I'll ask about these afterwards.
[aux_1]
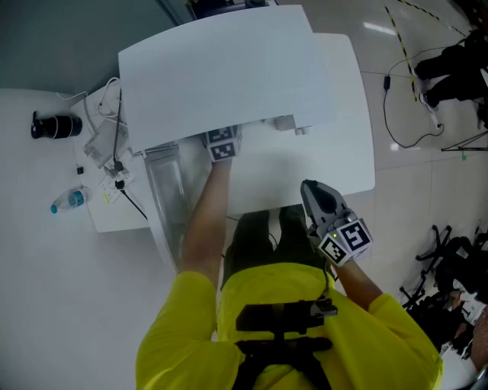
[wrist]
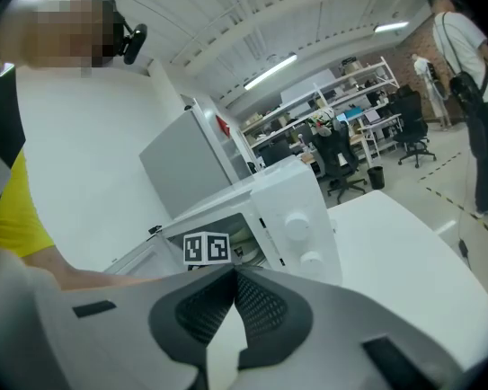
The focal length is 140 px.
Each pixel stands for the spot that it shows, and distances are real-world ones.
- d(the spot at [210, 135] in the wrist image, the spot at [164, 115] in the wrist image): 1.1 metres
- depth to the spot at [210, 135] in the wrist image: 0.7 metres
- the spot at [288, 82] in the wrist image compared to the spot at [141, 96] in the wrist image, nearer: the spot at [141, 96] in the wrist image
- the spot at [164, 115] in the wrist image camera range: 1.3 metres
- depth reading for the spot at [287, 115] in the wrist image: 3.1 metres
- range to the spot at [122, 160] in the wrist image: 0.8 metres
